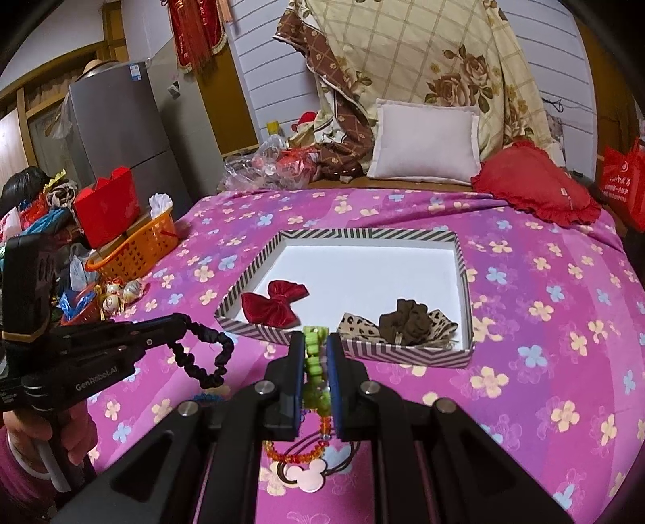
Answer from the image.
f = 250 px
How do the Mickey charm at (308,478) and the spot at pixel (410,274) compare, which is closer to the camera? the Mickey charm at (308,478)
